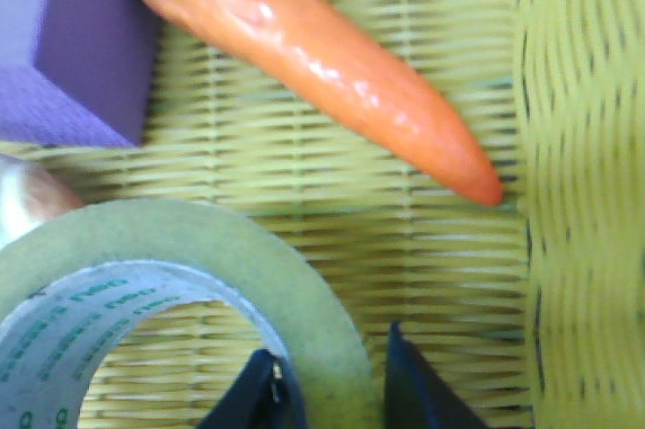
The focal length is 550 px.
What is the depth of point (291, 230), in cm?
19.5
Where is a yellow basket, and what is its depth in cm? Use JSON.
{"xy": [555, 328], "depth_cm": 16.2}
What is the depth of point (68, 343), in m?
0.131
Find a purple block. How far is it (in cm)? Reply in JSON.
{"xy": [61, 50], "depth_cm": 16.2}
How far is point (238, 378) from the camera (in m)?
0.099
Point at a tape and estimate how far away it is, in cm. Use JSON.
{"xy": [53, 301], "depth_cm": 10.9}
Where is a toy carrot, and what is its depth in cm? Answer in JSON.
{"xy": [274, 24], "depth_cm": 17.3}
